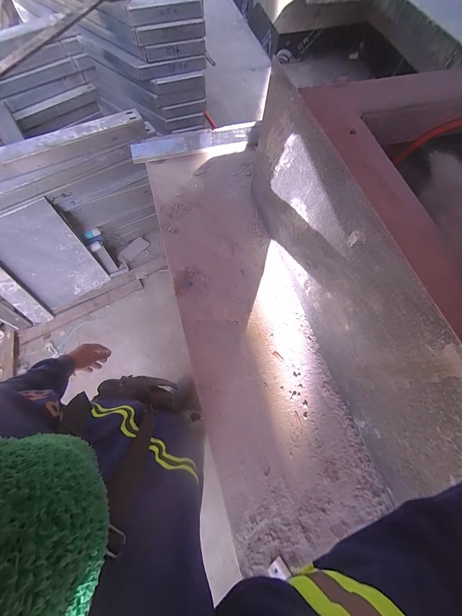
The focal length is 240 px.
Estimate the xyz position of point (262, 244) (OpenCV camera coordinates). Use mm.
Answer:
(117, -237, 880)

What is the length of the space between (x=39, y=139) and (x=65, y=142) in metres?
0.097

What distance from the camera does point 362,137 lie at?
1.761 ft

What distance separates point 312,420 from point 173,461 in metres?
0.468

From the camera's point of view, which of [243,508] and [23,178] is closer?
[243,508]

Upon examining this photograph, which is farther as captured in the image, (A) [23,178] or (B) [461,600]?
(A) [23,178]

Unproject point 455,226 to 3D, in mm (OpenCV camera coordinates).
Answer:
(437, -159, 458)

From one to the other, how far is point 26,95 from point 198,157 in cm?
146.2

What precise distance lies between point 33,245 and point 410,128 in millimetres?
1676

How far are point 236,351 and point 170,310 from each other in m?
0.930

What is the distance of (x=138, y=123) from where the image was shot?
111.3 centimetres

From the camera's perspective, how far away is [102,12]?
4.248 ft

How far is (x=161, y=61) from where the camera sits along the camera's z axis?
1.483m

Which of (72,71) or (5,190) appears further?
(72,71)

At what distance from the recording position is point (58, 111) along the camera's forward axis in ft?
5.331

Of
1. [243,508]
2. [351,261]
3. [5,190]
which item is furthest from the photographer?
[5,190]

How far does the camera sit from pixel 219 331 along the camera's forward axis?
0.776m

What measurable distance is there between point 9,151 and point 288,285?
131.9cm

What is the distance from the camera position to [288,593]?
0.650 ft

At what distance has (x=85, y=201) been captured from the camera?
1.293m

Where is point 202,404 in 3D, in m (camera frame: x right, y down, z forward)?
(-0.082, 0.277, 0.701)

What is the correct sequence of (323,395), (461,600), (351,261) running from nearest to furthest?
(461,600), (351,261), (323,395)

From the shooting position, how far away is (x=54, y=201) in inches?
45.82
